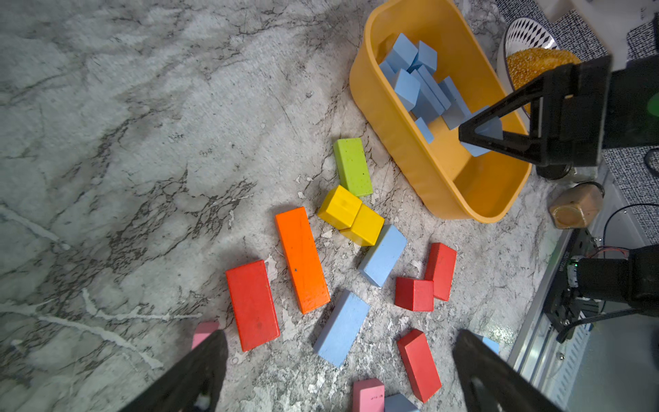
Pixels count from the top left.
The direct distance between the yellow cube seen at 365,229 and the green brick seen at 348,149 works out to 8 cm.
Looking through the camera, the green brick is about 24 cm away.
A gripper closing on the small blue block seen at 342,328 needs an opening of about 3 cm.
